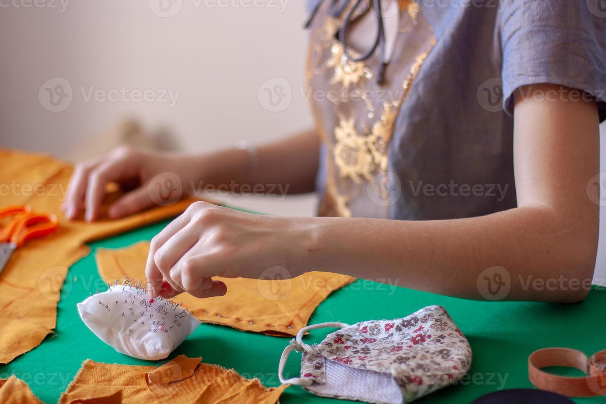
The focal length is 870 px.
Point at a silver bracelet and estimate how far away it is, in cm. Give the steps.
Pixel: (252, 158)
Edges: (246, 140), (256, 182)
Apparent size = sqrt((256 - 246)^2 + (182 - 140)^2) = 43 px
Actual size ≈ 5.3 cm
Depth = focal length * actual size / apparent size = 870 * 5.3 / 43 = 107.2 cm
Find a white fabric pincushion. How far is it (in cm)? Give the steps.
Pixel: (137, 322)
Edges: (77, 306), (189, 334)
Apparent size = sqrt((189 - 77)^2 + (334 - 306)^2) = 115 px
Actual size ≈ 8.9 cm
Depth = focal length * actual size / apparent size = 870 * 8.9 / 115 = 67.3 cm
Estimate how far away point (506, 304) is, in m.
0.717
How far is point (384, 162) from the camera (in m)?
0.889
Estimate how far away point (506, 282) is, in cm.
68.8
